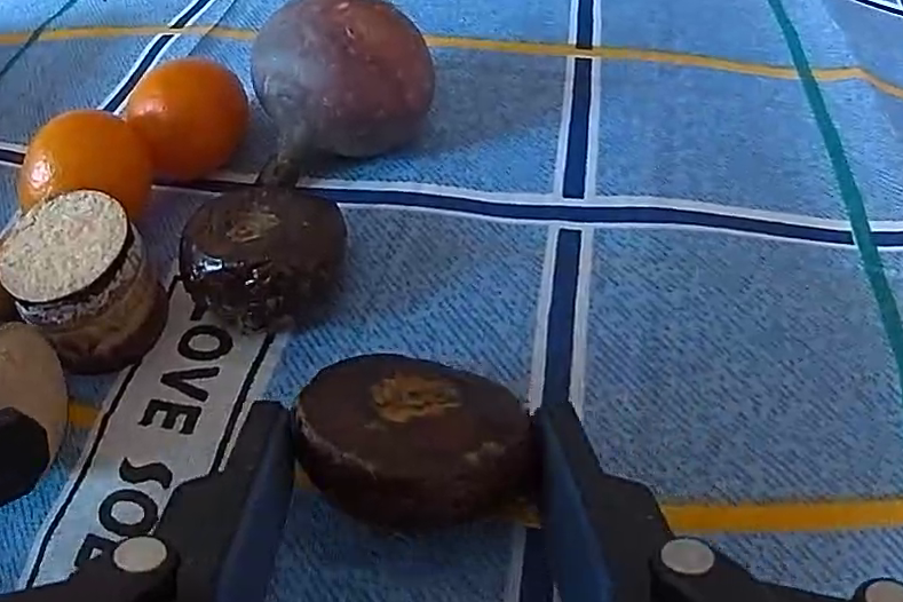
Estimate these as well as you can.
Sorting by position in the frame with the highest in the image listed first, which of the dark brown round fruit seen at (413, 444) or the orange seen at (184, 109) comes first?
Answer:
The orange
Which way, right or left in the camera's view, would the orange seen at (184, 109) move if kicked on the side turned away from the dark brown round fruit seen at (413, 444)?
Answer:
Right
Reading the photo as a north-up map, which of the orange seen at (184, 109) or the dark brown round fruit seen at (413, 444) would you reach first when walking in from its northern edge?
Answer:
The orange
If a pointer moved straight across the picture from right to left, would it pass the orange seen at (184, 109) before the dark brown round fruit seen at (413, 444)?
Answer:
No
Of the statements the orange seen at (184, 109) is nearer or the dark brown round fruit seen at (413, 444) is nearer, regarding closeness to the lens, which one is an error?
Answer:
The orange is nearer
